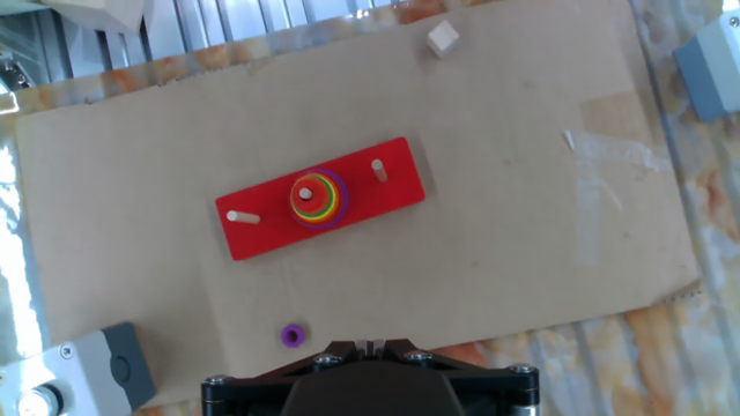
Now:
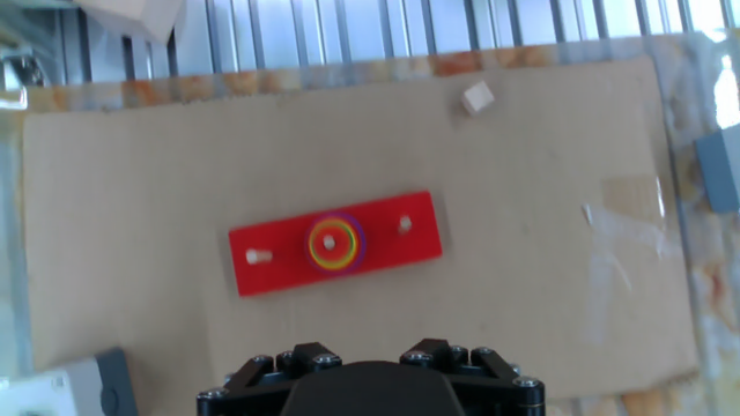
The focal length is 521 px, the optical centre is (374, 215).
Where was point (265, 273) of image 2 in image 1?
[254, 236]
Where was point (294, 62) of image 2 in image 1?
[260, 31]
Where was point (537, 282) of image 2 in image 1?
[524, 214]
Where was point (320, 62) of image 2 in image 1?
[286, 27]
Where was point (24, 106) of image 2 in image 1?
[16, 110]
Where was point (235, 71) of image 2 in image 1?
[205, 47]
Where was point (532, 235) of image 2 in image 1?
[514, 168]
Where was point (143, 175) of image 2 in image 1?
[131, 158]
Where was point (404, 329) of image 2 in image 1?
[396, 276]
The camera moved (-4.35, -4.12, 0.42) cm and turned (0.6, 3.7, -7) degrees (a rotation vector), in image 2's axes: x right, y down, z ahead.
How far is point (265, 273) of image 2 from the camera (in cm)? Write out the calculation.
In image 1: (254, 236)
Lens distortion: small
Corrected for the turn = (254, 236) rotated by (-0.6, -3.7, 7) degrees = (216, 225)
Shift in x = 216 - 265 = -49 px
Pixels from centre = 216 - 374 = -158 px
Depth = (focal length · move right - pixels from centre · move ahead) / shift = (521 · (-4.35) - (-158) · 0.42) / (-49) = (-2266.35 - (-66.36)) / (-49) = -2199.99 / (-49) = 44.9 cm
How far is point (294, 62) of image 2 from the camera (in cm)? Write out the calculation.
In image 1: (260, 31)
Lens distortion: small
Corrected for the turn = (260, 31) rotated by (-0.6, -3.7, 7) degrees = (248, 20)
Shift in x = 248 - 294 = -46 px
Pixels from centre = 248 - 374 = -126 px
Depth = (focal length · move right - pixels from centre · move ahead) / shift = (521 · (-4.35) - (-126) · 0.42) / (-46) = (-2266.35 - (-52.92)) / (-46) = -2213.43 / (-46) = 48.1 cm
